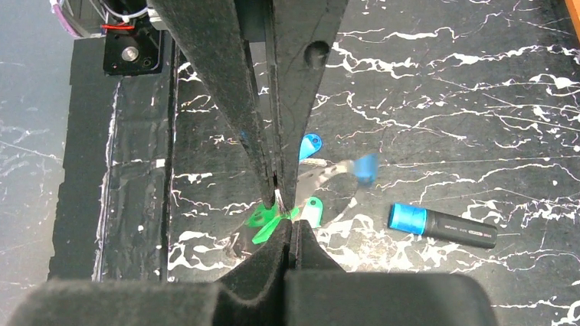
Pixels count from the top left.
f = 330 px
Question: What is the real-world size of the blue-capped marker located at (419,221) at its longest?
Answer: around 106 mm

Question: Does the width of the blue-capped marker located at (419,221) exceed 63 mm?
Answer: No.

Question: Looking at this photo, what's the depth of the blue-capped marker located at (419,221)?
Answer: 328 mm or so.

